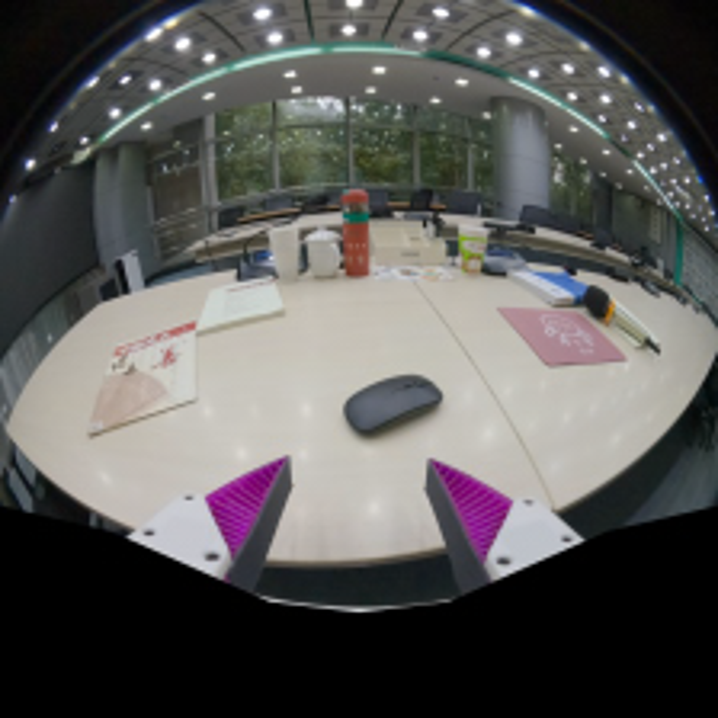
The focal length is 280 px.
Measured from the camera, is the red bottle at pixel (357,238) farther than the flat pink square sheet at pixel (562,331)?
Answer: yes
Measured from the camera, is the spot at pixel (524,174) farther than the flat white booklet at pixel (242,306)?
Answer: yes
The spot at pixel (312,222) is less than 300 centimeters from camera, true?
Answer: yes
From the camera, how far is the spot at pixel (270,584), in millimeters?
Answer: About 664 millimeters from the camera.
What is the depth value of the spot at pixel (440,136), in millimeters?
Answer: The depth is 4140 millimeters.
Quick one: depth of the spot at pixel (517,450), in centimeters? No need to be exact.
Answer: About 25 centimeters.
